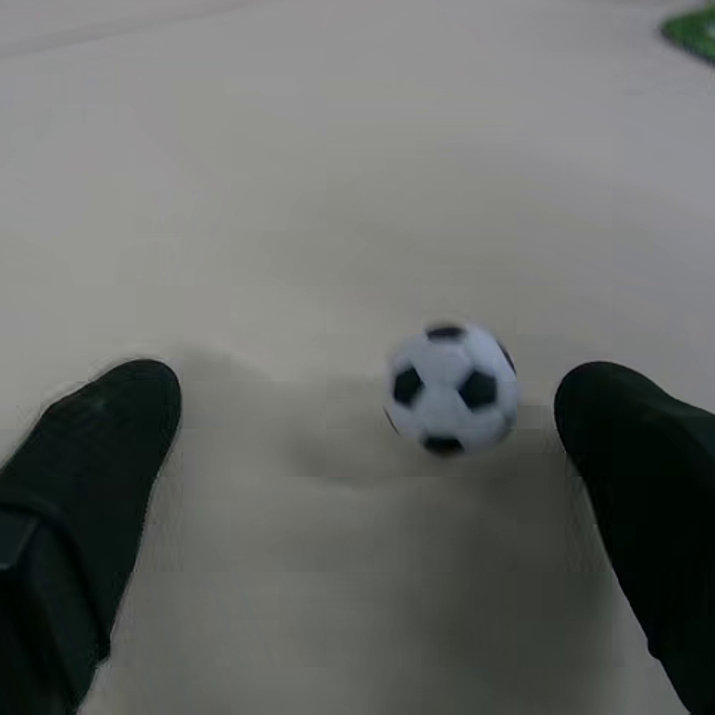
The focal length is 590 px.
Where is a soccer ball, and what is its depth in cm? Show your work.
Location: (453, 380)
Endpoints: (452, 325), (452, 455)
Apparent size = 455 - 325 = 130 px
True size ~ 2.1 cm
Distance from the camera = focal length * true size / apparent size = 590 * 2.1 / 130 = 9.5 cm
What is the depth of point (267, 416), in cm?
10.2
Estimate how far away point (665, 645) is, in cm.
6.6
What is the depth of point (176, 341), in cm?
11.3
